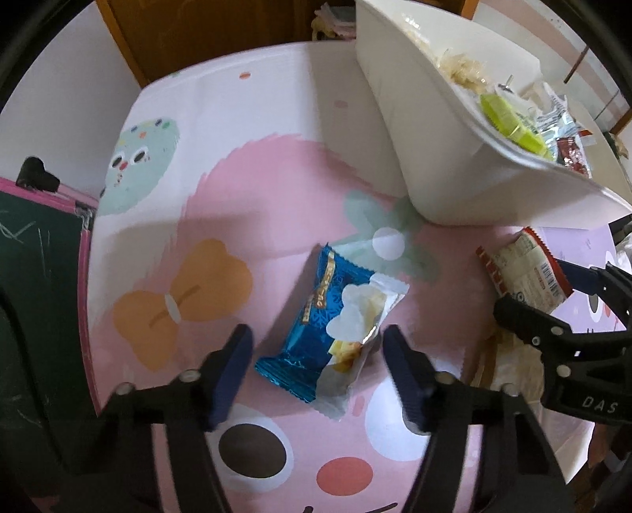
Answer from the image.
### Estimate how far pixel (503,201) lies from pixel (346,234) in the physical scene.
0.094 m

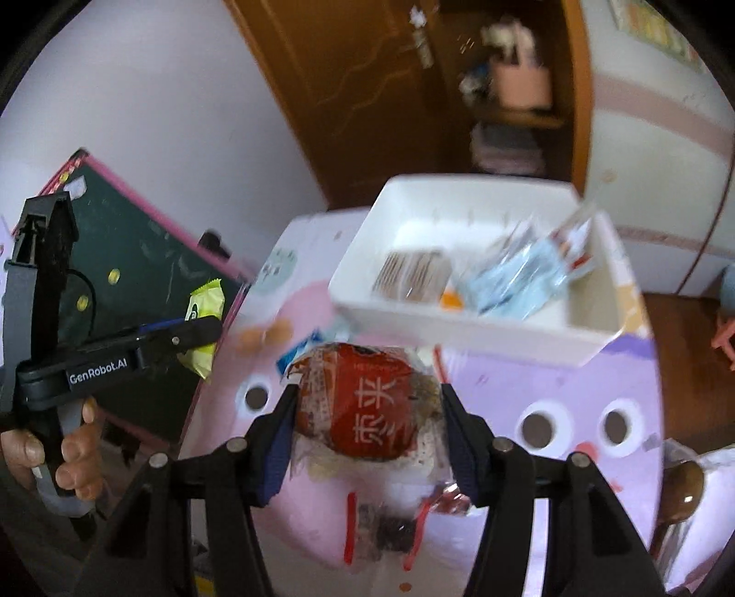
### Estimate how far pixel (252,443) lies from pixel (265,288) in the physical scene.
0.456 m

